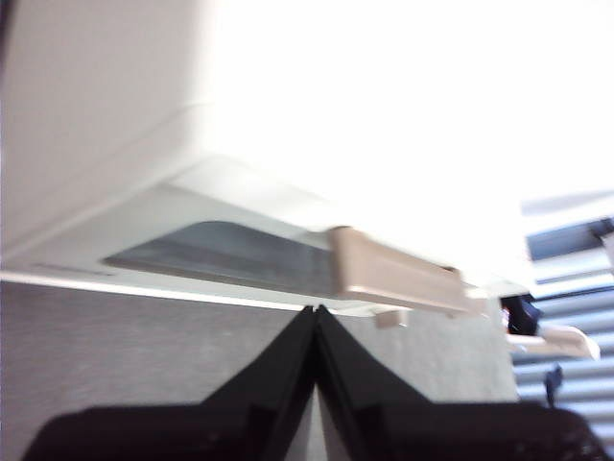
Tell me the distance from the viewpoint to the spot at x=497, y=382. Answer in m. 0.86
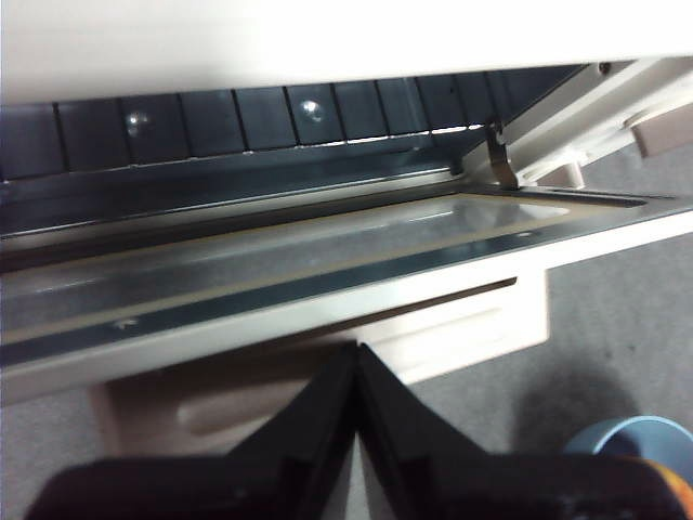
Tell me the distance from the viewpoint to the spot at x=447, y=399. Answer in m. 0.32
